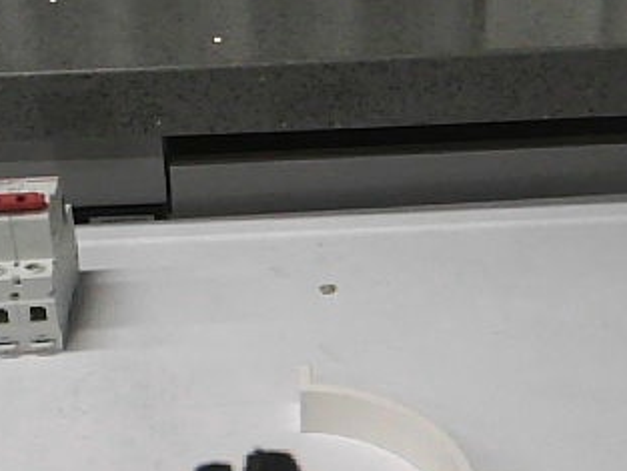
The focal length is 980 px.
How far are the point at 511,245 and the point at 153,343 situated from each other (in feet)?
0.685

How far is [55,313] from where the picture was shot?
0.446 metres

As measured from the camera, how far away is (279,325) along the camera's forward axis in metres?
0.479

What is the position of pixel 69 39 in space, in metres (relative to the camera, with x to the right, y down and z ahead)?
(-0.145, -0.116, 0.579)

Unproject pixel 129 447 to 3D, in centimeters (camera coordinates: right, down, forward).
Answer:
(-7.5, 8.7, 39.6)

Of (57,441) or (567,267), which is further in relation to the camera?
(567,267)

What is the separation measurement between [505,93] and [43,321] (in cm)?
27.7

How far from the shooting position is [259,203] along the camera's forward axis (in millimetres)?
590

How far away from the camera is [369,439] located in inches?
15.68

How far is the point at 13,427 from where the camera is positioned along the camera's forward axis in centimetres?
40.8

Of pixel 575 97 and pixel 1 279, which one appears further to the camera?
pixel 575 97

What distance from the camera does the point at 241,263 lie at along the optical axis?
534 mm

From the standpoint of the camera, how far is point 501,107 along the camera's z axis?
0.555 metres

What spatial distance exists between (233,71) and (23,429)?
0.225 meters

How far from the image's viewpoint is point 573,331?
0.475 meters

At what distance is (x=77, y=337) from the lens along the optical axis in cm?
46.9

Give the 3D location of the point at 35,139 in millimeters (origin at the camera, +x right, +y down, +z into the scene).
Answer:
(-155, -53, 540)

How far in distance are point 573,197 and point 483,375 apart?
0.658 feet

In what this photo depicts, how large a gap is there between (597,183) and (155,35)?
27.8 cm

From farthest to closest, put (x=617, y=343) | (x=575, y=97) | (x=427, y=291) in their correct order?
1. (x=575, y=97)
2. (x=427, y=291)
3. (x=617, y=343)

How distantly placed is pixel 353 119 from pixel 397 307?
0.381 feet

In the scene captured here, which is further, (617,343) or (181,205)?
(181,205)

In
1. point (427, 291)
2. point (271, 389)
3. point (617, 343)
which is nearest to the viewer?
point (271, 389)
